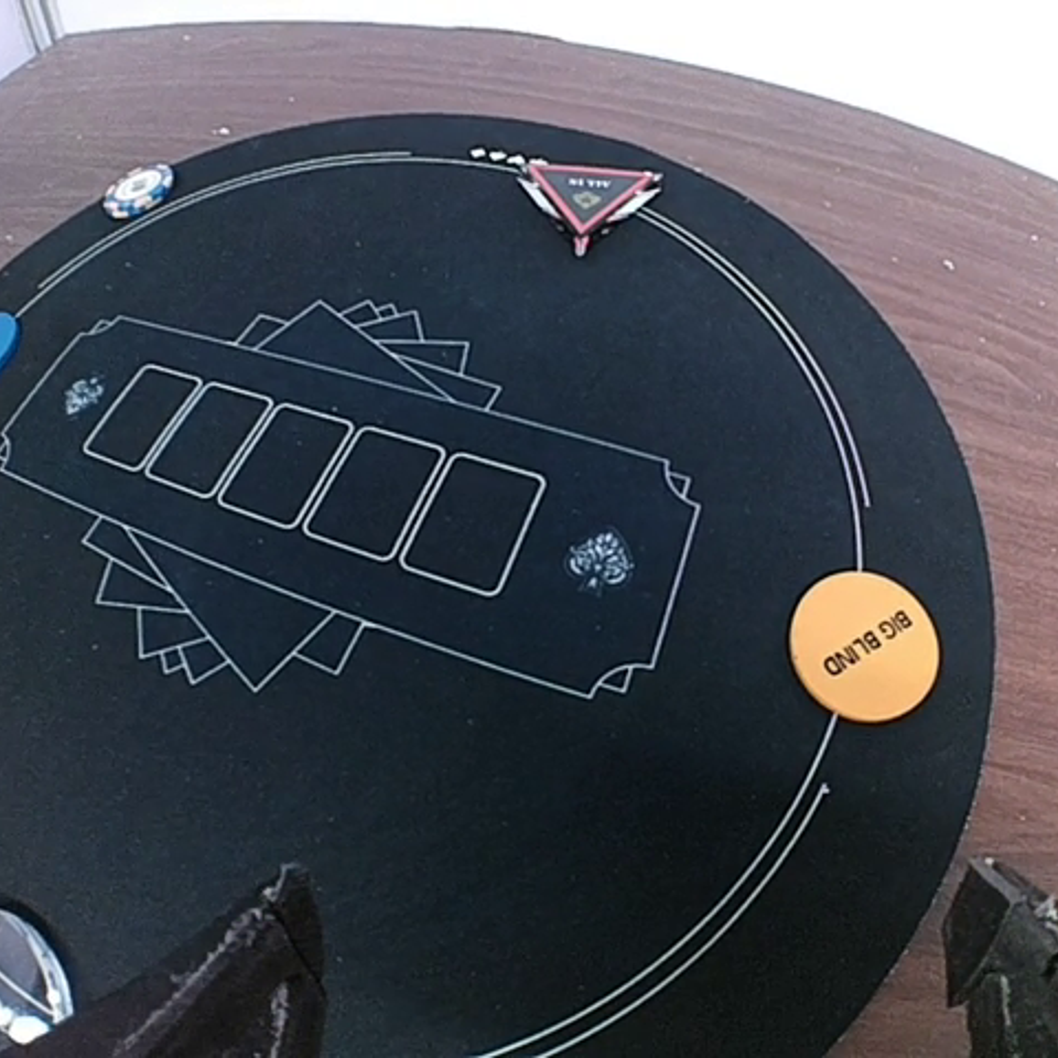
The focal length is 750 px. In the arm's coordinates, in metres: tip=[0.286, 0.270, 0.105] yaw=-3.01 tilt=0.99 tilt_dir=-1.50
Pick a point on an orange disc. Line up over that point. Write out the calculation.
Orange disc: pixel (867, 651)
Spot straight below the gripper: (613, 939)
Gap right in the image ~ 0.077 m
Gap up in the image ~ 0.081 m
Image right, in the arm's axes = (cos(yaw), sin(yaw)) = (cos(-3.01), sin(-3.01)) = (-0.991, -0.131)
Image up, in the arm's axes = (-sin(yaw), cos(yaw)) = (0.131, -0.991)
Move = gap right * image right + gap up * image up = 0.077 * (-0.991, -0.131) + 0.081 * (0.131, -0.991) = (-0.066, -0.090) m
New position = tip + move = (0.286, 0.270) + (-0.066, -0.090) = (0.220, 0.180) m
Distance to move = sqrt((-0.066)**2 + (-0.090)**2) = 0.112 m
Lined up before the move (within 0.02 m)? 0.112 >= 0.02, so no
